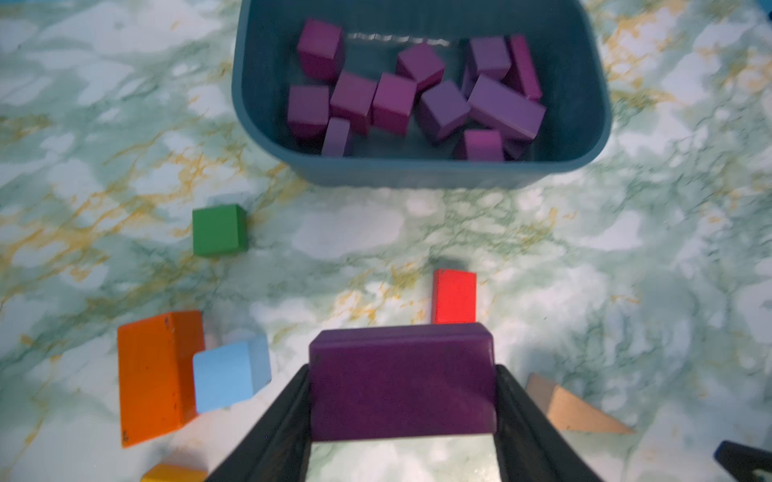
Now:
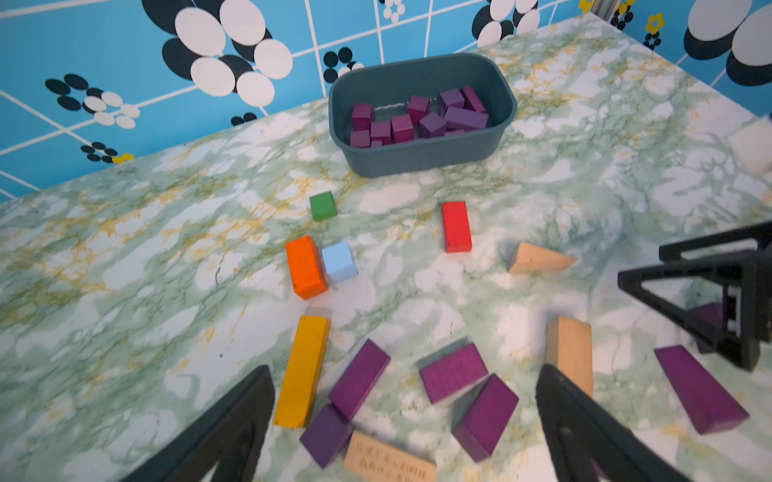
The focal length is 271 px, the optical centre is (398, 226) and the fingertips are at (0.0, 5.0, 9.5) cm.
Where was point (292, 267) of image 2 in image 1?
[125, 393]
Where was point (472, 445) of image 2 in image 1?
out of view
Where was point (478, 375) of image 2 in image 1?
out of view
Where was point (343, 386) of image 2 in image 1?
out of view
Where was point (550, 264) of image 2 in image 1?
[593, 430]
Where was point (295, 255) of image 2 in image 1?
[135, 363]
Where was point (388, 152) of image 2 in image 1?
[355, 165]
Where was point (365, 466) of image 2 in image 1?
out of view
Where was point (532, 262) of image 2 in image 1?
[570, 428]
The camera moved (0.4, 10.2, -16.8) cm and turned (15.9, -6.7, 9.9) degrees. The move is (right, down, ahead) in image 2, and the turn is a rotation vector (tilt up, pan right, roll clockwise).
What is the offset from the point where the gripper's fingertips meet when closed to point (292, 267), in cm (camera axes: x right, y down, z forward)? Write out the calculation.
Same point in image 1: (125, 393)
Lens distortion: small
Without the rotation = (125, 393) rotated by (-15.9, 6.7, -9.9) degrees = (164, 547)
Shift in y = 547 − 267 = 280 px
Pixels from centre = 547 − 226 = 321 px
Depth = (focal length × move down − pixels from centre × move ahead) / shift = (271 × 10.2 − 321 × (-16.8)) / 280 = (2764.2 − (-5392.8)) / 280 = 8157 / 280 = 29.1 cm
Right of the camera ≈ -11.4 cm
Down from the camera ≈ 4.2 cm
From the fingertips = (right, down, depth) − fingertips = (-11.4, 4.2, 29.1) − (0.0, 5.0, 9.5) = (-11.4, -0.8, 19.6) cm
Between the fingers? no
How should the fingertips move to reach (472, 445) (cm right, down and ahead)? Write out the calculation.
Same point in image 1: out of view, so can't triangulate
Depth by eye ≈ 22.7 cm
Right of the camera ≈ 6.2 cm
Down from the camera ≈ 17.3 cm
From the fingertips = (right, down, depth) − fingertips = (6.2, 17.3, 22.7) − (0.0, 5.0, 9.5) = (6.2, 12.3, 13.2) cm
Between the fingers? no
